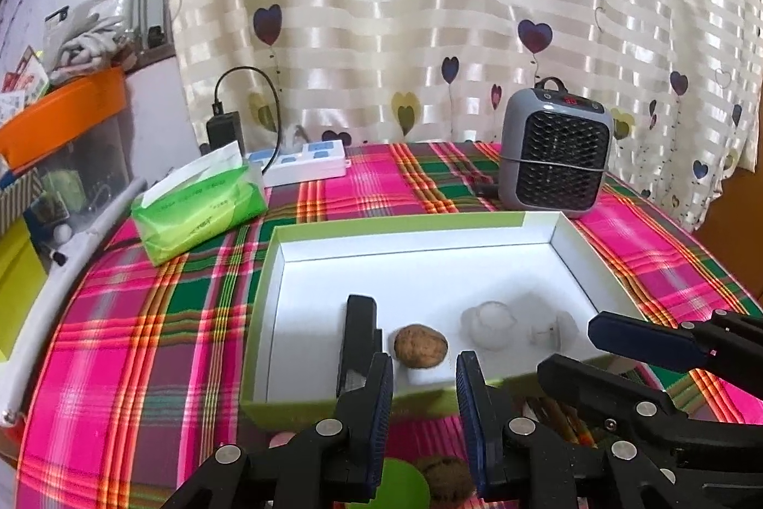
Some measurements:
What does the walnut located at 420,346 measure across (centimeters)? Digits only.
3.1

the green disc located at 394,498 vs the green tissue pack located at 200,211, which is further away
green tissue pack

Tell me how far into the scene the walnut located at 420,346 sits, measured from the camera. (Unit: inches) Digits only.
7.1

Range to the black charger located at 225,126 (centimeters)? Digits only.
32.6

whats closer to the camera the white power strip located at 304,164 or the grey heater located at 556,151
grey heater

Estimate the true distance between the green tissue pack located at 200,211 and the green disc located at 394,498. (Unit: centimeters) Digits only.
29.3

